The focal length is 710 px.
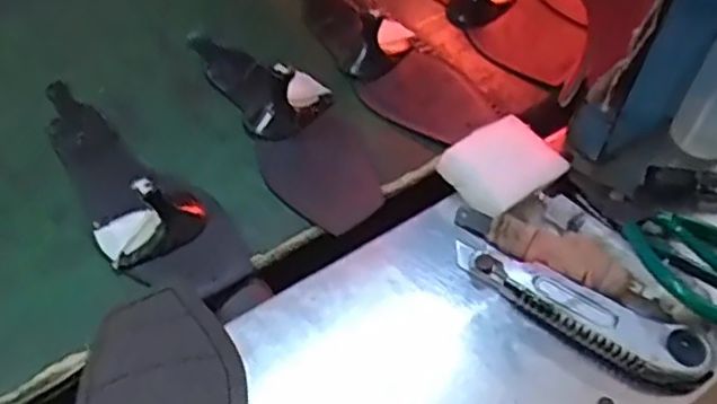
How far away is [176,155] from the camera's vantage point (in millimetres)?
535

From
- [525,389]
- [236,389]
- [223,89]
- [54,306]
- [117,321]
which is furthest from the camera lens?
[223,89]

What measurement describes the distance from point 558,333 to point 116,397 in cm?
26.3

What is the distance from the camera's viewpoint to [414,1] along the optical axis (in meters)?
0.70

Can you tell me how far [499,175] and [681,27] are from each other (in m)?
0.16

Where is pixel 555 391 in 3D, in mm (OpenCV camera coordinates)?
(116, 112, 420)

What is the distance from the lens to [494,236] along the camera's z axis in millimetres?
482

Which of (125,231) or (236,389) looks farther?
(125,231)

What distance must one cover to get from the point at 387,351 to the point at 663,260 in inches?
7.28

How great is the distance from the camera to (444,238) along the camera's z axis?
0.49 meters

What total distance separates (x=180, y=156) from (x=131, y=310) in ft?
0.67

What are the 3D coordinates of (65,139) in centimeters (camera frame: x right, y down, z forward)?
(-22.6, -4.8, 54.9)

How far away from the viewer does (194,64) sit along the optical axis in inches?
24.24

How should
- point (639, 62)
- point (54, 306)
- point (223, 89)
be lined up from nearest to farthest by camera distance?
point (54, 306) → point (639, 62) → point (223, 89)

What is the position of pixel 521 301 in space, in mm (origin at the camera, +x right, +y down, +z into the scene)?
(103, 63, 448)

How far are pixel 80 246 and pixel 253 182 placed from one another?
0.423 feet

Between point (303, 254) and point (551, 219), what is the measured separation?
174 millimetres

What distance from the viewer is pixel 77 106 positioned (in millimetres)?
578

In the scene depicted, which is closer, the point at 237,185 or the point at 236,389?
the point at 236,389

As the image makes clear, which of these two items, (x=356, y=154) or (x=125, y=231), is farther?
(x=356, y=154)

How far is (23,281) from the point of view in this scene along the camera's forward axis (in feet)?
1.54

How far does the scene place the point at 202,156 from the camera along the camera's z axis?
0.54m

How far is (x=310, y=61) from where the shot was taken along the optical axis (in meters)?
0.63
